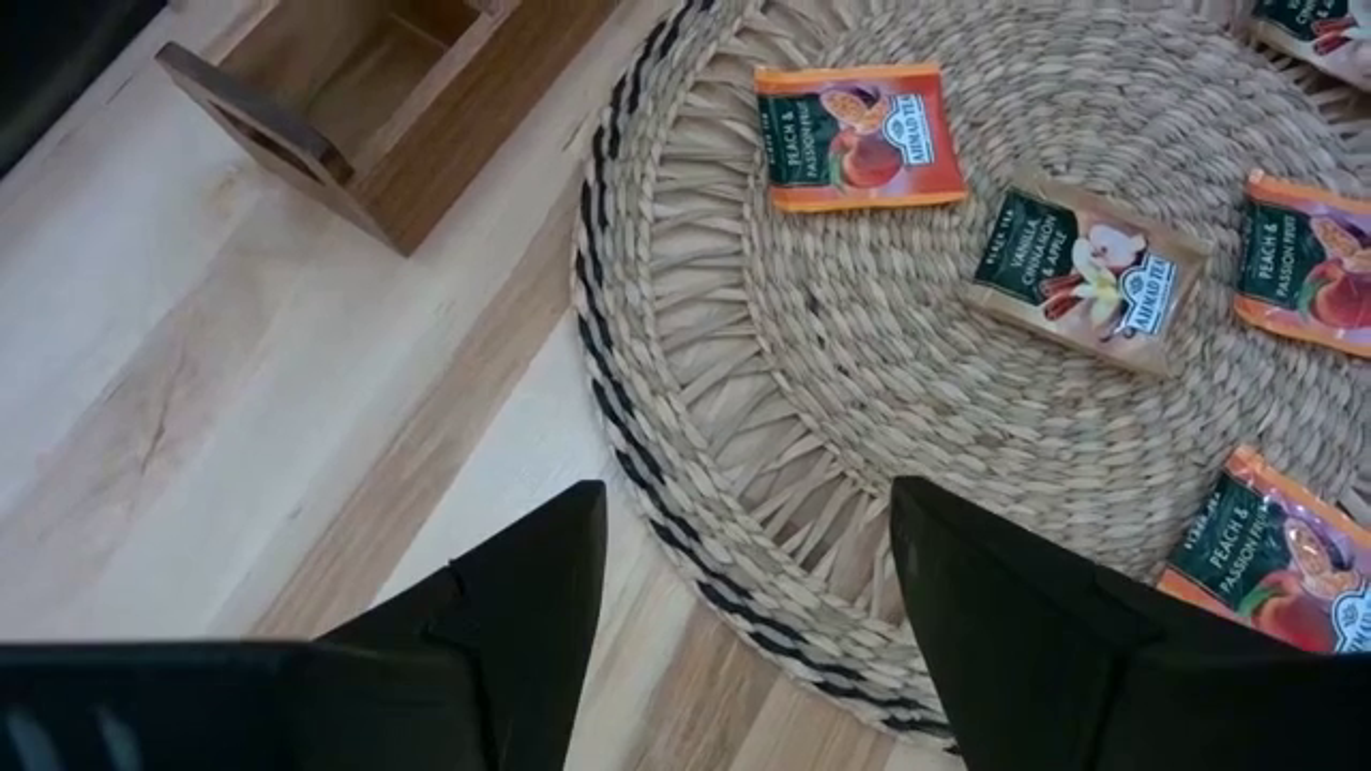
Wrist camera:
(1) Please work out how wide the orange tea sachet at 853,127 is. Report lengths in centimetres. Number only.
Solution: 7.3
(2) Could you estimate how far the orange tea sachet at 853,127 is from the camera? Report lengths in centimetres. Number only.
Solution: 26.9
